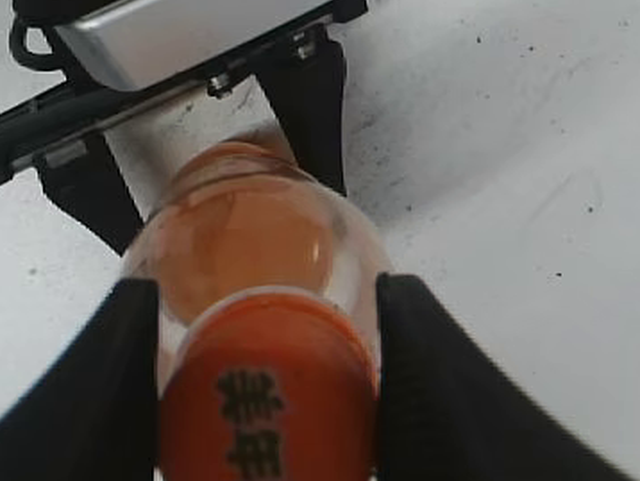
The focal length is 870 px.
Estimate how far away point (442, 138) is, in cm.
34.4
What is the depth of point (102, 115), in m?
0.276
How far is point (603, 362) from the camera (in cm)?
34.9
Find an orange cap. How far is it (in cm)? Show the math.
Pixel: (269, 396)
Endpoints: (161, 423), (372, 423)
Size in pixels = 372 − 161 = 211 px
Actual size ≈ 2.6 cm
Distance = focal length × actual size / size in pixels = 870 × 2.6 / 211 = 10.7 cm
